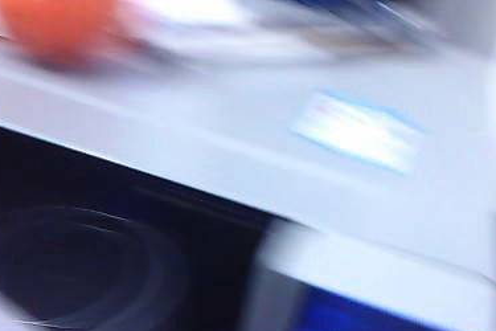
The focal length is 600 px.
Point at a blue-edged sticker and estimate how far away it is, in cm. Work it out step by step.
Position in the image: (361, 130)
Edge pixels: (303, 111), (416, 147)
Apparent span = √((416 − 303)² + (147 − 111)²) = 119 px
True span ≈ 6.3 cm
Depth = focal length × true span / apparent span = 600 × 6.3 / 119 = 31.8 cm
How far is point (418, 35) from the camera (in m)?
0.461
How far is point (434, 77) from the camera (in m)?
0.413
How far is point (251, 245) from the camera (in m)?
0.243
